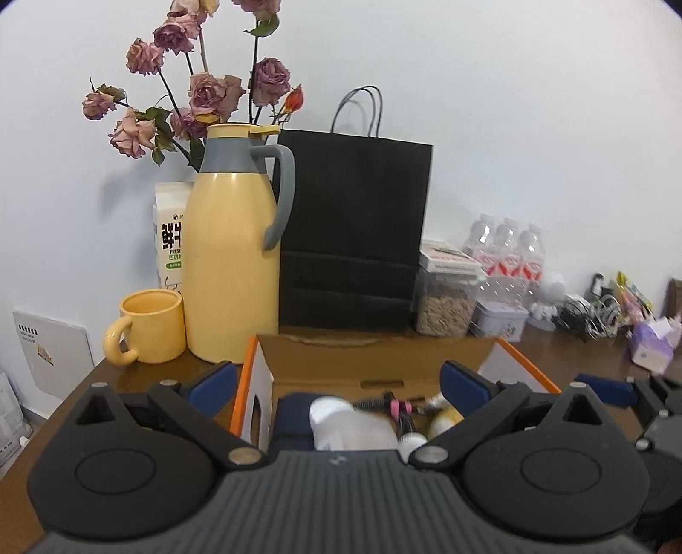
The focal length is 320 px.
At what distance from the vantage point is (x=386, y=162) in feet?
1.56

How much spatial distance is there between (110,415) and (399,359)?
35.7 centimetres

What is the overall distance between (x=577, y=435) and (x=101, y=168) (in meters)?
0.85

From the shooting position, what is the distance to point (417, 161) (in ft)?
1.53

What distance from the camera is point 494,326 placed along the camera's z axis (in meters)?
0.54

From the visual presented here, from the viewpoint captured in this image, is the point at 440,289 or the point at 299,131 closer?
the point at 299,131

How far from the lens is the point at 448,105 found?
0.54 meters

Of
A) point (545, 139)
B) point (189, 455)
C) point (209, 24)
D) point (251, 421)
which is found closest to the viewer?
point (189, 455)

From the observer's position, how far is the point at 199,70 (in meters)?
0.50

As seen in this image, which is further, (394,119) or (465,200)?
(465,200)

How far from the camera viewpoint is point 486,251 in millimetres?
596

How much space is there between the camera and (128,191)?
576 millimetres

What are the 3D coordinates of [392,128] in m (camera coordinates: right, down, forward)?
(0.105, -0.300, 0.557)

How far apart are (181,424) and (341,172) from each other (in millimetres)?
471

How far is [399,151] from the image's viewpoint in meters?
0.47

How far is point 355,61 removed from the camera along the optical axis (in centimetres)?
50.9

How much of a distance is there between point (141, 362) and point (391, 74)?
65.8cm

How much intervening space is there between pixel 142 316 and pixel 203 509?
384mm

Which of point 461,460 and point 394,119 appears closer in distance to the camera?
point 461,460

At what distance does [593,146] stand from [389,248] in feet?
2.08

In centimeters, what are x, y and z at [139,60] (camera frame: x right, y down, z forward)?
(-30.5, -34.2, 32.2)

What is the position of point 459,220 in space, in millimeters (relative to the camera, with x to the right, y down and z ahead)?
(249, -132, 615)

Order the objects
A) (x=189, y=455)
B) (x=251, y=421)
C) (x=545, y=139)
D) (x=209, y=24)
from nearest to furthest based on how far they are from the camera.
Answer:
1. (x=189, y=455)
2. (x=251, y=421)
3. (x=209, y=24)
4. (x=545, y=139)
